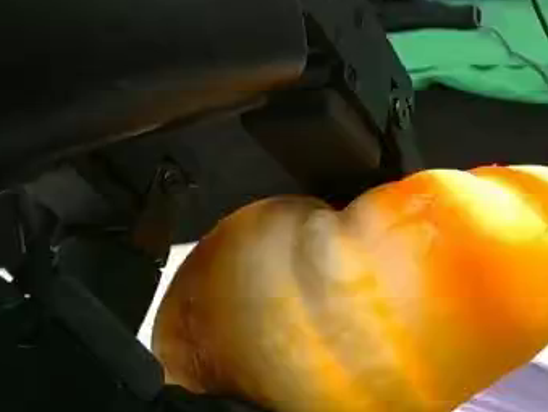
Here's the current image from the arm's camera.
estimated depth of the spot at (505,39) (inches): 26
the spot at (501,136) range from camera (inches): 21
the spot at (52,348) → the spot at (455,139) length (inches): 19
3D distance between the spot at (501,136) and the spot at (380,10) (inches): 15
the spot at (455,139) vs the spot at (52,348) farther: spot at (455,139)
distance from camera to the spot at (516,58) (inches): 22
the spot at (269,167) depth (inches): 20
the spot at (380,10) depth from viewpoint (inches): 33
